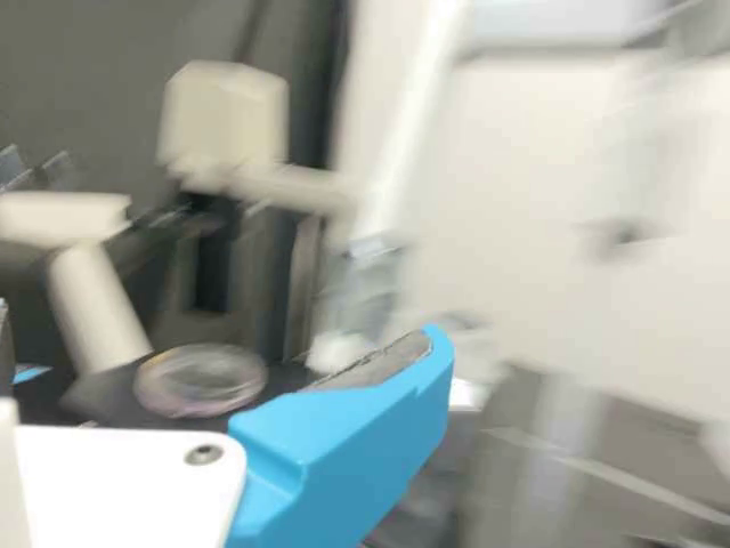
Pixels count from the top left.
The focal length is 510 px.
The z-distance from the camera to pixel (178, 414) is 45.3 centimeters.
